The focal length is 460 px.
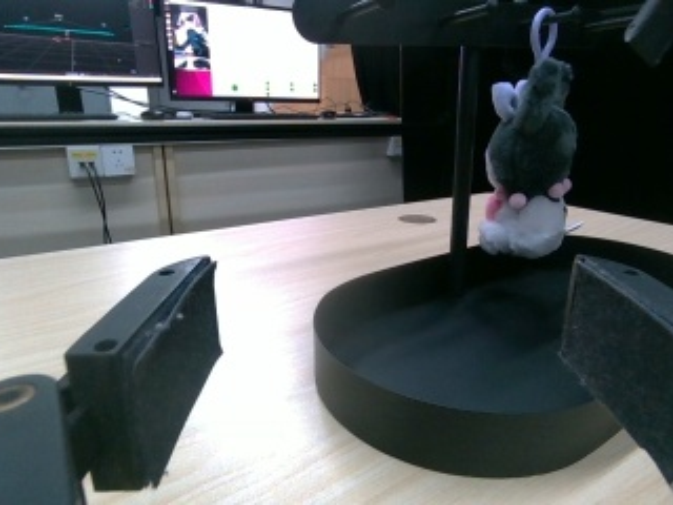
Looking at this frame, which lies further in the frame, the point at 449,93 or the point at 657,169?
the point at 449,93

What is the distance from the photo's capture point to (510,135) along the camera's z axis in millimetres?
278

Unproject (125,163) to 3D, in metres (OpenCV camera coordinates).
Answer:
(-0.591, -0.250, 1.276)

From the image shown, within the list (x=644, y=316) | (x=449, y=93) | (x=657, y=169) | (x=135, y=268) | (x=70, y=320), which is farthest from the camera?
(x=449, y=93)

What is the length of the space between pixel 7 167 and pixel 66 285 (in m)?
1.01

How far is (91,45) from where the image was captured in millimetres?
1473

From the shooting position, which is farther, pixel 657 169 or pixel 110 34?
pixel 110 34

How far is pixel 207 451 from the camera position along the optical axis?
18.8 cm

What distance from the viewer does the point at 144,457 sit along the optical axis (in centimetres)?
6.7

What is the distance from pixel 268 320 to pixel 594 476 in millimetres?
198

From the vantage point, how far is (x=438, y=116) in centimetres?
145.8

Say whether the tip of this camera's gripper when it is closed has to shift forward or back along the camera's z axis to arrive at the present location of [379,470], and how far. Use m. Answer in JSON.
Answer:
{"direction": "forward", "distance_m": 0.065}

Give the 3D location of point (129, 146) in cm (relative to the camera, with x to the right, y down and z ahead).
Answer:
(-57.8, -29.6, 127.2)

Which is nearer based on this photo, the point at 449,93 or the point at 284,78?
the point at 449,93

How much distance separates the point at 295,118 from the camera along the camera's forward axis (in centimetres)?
147.6

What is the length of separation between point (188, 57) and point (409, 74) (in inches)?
30.14

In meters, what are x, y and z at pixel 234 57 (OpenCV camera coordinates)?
(-0.367, -0.699, 1.634)

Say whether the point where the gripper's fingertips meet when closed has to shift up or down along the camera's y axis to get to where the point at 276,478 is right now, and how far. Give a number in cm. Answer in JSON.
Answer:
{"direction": "down", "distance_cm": 8.0}

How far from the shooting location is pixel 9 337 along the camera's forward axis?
0.925 feet

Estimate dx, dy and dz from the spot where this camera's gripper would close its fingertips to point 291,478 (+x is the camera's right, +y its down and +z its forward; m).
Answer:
(-0.030, 0.080, 0.061)

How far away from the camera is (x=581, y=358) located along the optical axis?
0.09 metres

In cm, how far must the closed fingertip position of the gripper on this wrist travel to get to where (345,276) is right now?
27.1

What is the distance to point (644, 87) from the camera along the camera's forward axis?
933 mm

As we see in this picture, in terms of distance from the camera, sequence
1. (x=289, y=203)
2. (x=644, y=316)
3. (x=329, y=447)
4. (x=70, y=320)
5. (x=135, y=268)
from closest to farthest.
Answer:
1. (x=644, y=316)
2. (x=329, y=447)
3. (x=70, y=320)
4. (x=135, y=268)
5. (x=289, y=203)

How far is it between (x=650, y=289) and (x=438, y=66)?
149.2 cm

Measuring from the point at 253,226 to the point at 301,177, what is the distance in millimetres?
1028

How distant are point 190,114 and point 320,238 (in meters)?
1.17
